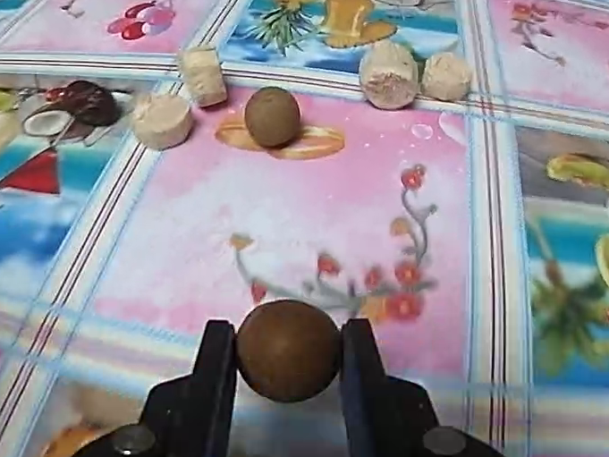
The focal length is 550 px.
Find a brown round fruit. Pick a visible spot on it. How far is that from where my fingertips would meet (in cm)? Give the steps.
Where the fingertips would meet: at (286, 351), depth ≈ 12.9 cm
Brown round fruit: at (286, 342), depth ≈ 10.5 cm
Ahead = object depth - fingertip depth = 10.5 - 12.9 = -2.4 cm
Right of the fingertips ≈ 0.0 cm
Down from the fingertips ≈ -0.9 cm
Straight-line distance = √(ahead² + right² + down²) = √((-2.4)² + 0.0² + (-0.9)²) = 2.6 cm
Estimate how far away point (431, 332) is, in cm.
16.4
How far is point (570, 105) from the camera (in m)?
0.244
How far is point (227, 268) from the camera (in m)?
0.184
